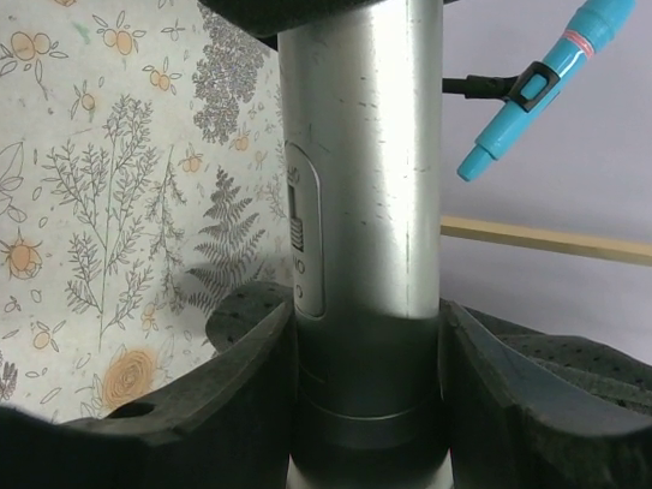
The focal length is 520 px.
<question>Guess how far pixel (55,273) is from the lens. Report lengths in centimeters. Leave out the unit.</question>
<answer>30</answer>
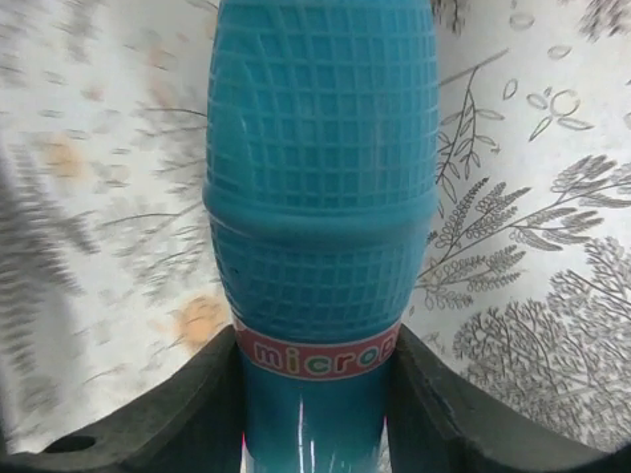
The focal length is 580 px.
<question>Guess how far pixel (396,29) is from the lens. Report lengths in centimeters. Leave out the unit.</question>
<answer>9</answer>
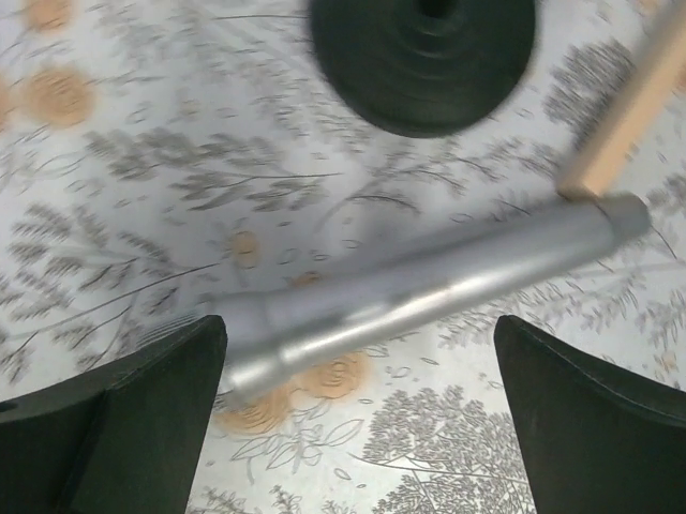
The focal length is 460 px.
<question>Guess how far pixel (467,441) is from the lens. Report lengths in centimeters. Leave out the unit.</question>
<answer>23</answer>
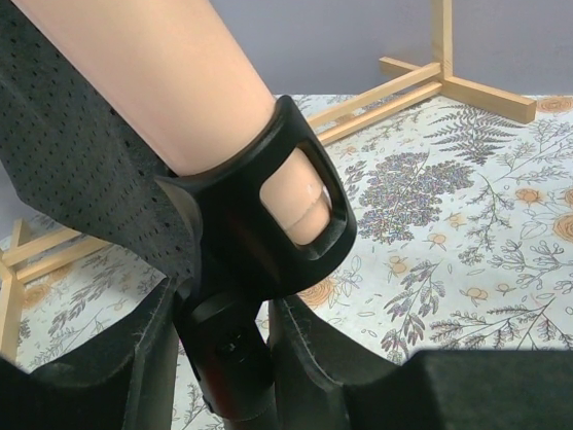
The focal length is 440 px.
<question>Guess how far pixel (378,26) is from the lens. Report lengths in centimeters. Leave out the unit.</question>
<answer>69</answer>
